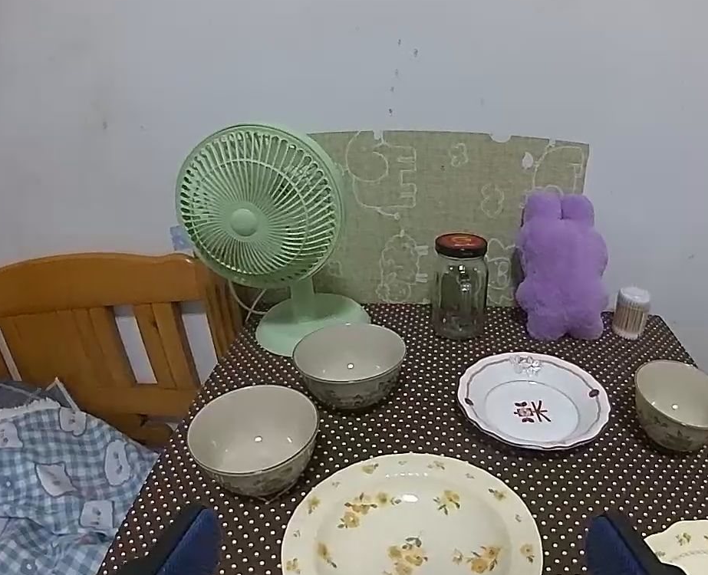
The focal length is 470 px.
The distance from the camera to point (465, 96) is 63.2 centimeters.
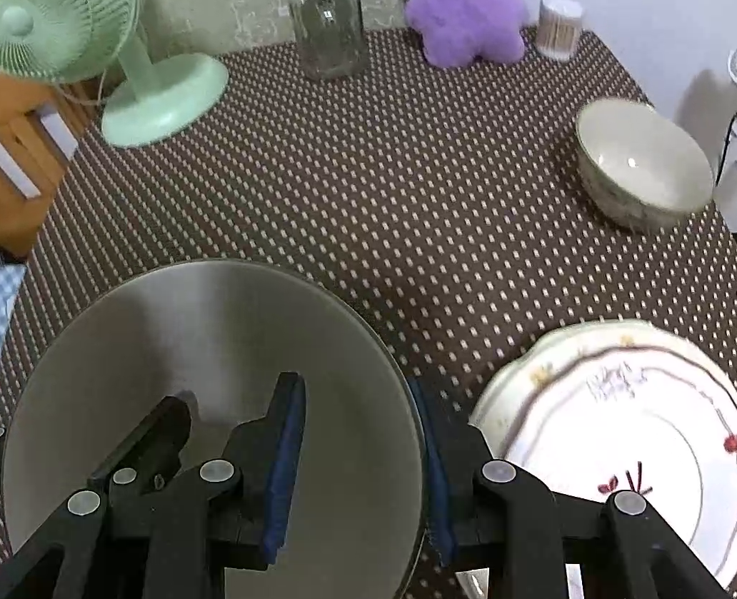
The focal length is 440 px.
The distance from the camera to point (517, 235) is 32.3 centimeters.
